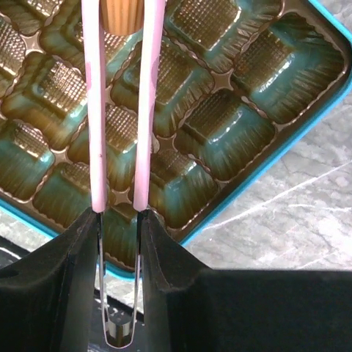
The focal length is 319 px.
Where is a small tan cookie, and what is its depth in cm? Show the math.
Pixel: (123, 15)
Edge pixels: (101, 17), (142, 17)
Apparent span = 142 − 101 = 41 px
True span ≈ 1.4 cm
Depth = focal length × true span / apparent span = 319 × 1.4 / 41 = 10.9 cm
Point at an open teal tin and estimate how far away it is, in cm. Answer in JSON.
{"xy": [284, 139], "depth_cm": 16.4}
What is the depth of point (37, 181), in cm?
21.5
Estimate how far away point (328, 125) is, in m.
0.21
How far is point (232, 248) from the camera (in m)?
0.27
